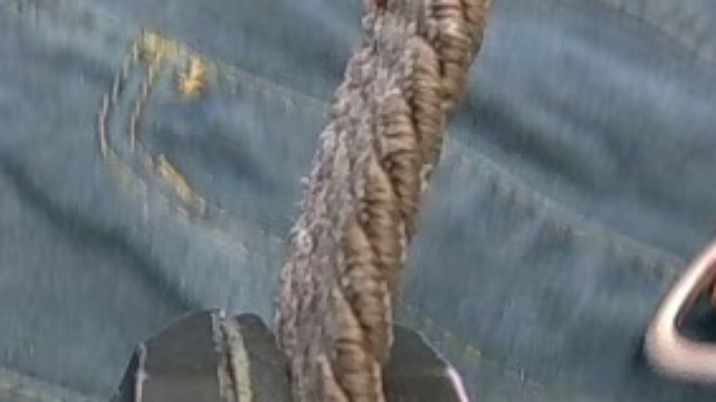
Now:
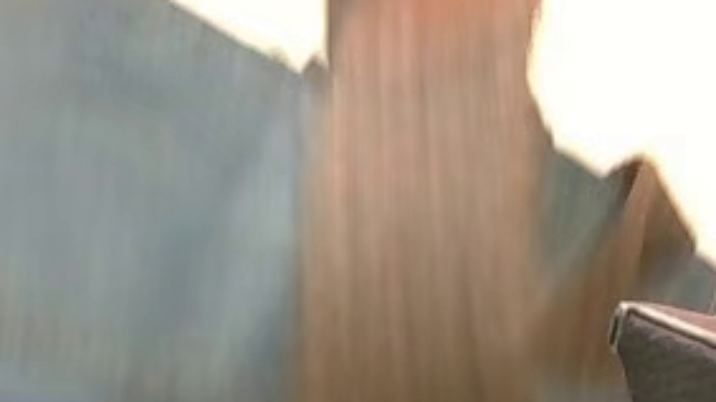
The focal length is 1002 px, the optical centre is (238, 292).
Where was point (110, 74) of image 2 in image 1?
out of view
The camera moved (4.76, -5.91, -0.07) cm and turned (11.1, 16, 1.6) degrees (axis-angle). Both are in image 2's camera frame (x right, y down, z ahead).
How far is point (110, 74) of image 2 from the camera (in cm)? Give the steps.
In image 1: out of view, so can't triangulate
Estimated depth: about 33.7 cm
